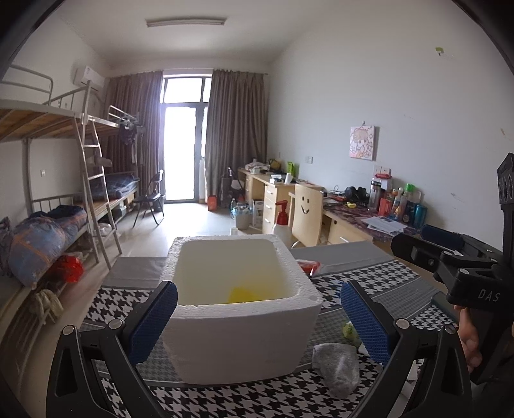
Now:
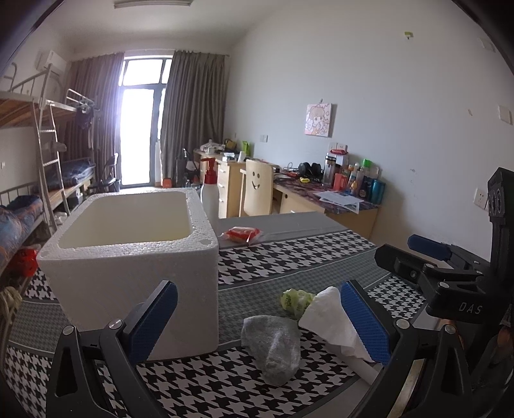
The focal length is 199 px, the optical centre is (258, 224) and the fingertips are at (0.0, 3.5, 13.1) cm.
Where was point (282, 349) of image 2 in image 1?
[346, 370]
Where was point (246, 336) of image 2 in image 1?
[317, 360]
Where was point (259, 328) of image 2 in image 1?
[327, 353]
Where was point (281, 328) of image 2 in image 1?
[345, 353]
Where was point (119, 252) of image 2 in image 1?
[247, 311]
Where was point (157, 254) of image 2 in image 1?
[281, 311]
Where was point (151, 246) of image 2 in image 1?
[274, 304]
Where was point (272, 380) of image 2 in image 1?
[337, 395]
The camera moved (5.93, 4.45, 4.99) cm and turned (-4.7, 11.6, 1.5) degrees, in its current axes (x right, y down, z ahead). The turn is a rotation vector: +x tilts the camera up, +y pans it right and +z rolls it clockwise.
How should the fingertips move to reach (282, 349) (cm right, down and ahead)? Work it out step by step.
In image 1: (346, 370)
Lens distortion: too large to triangulate
Estimated depth ≈ 19.9 cm
Right of the camera ≈ 2.8 cm
Down from the camera ≈ 14.8 cm
From the fingertips = (right, down, depth) - fingertips = (2.8, 14.8, 19.9) - (0.0, 3.5, 13.1) = (2.8, 11.3, 6.8) cm
Between the fingers? no
